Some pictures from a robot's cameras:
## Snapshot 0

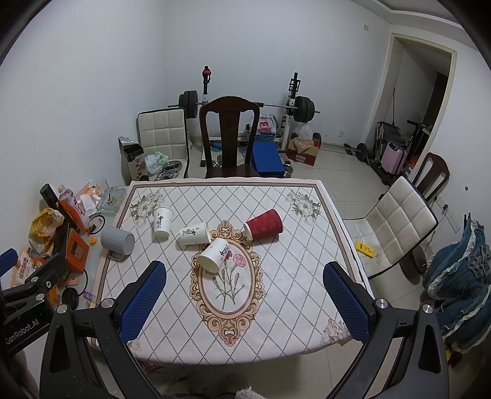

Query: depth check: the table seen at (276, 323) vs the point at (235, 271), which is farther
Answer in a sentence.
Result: The point at (235, 271) is the farther one.
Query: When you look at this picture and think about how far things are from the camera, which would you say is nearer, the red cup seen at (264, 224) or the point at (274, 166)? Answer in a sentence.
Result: Pretty sure it's the red cup seen at (264, 224).
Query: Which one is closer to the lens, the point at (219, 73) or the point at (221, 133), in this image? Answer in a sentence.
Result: The point at (221, 133) sits closer.
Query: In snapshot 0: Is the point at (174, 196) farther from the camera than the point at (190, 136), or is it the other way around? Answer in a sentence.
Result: It would be the point at (190, 136).
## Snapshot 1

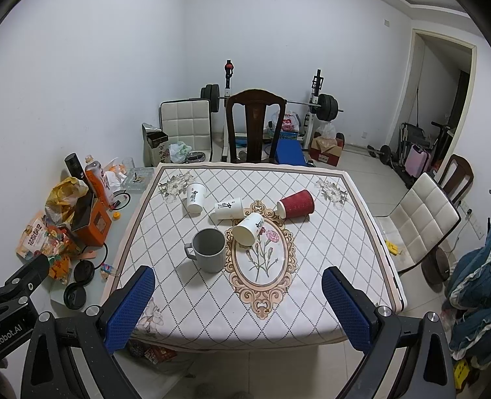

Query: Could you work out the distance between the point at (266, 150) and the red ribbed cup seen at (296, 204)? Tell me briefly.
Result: 1.526 m or so.
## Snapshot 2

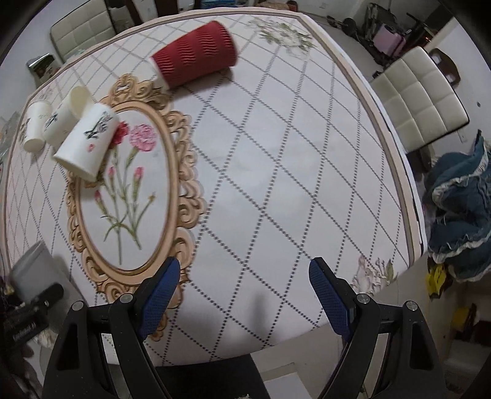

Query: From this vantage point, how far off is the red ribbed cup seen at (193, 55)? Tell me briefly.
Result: Roughly 0.175 m.
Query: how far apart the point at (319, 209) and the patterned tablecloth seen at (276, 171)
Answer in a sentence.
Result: I get 0.071 m.
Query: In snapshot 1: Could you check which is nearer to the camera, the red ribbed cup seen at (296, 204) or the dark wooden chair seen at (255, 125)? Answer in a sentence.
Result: The red ribbed cup is nearer the lens.
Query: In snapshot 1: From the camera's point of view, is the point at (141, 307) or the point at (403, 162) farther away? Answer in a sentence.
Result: The point at (403, 162) lies farther out.
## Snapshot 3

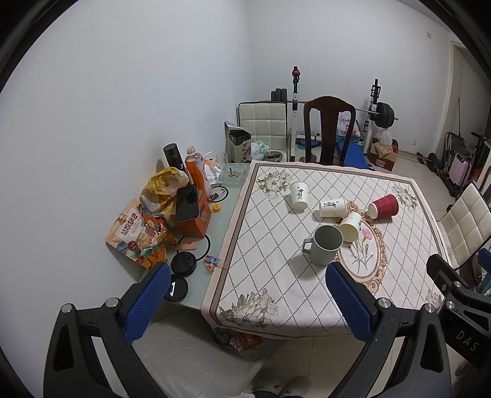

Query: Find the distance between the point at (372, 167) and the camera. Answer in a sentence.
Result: It's roughly 1.793 m from the lens.
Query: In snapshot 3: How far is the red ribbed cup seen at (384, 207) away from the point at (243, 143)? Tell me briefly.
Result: Approximately 0.959 m.
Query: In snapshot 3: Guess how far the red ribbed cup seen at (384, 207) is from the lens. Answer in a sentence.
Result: That's 0.556 m.
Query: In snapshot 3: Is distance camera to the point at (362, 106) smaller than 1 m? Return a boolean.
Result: false
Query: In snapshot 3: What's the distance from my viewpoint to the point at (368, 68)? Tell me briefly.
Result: Maybe 1.481 m.
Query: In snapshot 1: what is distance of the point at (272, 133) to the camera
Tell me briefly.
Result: Close to 2.155 m.
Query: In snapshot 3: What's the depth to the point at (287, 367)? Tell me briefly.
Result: Somewhere near 0.787 m.
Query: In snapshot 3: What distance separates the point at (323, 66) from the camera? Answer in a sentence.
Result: It's roughly 1.657 m from the lens.
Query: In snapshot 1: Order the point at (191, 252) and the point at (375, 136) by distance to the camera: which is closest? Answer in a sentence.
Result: It looks like the point at (191, 252) is nearer.
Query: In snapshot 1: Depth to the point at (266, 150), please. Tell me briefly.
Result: Depth: 2.071 m.
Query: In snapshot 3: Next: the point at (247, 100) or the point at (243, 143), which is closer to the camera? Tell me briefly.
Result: Looks like the point at (243, 143).
